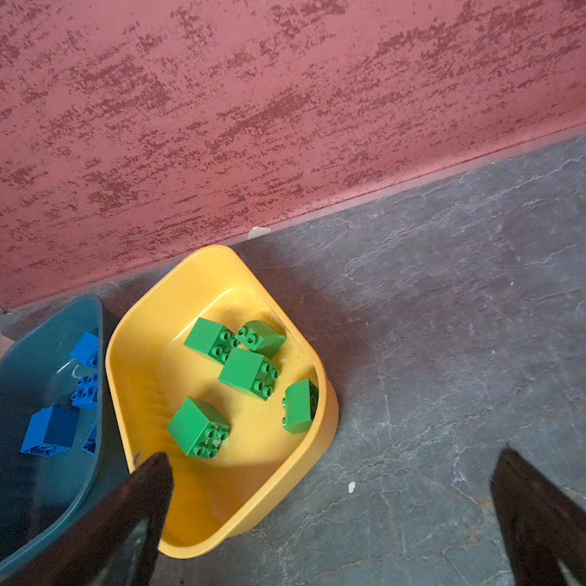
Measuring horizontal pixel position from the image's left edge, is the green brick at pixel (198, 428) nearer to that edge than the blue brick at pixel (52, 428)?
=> no
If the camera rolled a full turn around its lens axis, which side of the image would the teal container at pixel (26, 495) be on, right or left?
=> left
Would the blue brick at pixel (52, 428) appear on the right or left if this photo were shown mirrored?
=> right
